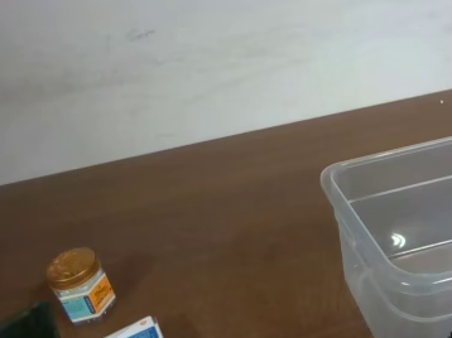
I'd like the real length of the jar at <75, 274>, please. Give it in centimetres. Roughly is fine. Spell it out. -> six centimetres
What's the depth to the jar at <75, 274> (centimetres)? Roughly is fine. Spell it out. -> thirty-one centimetres
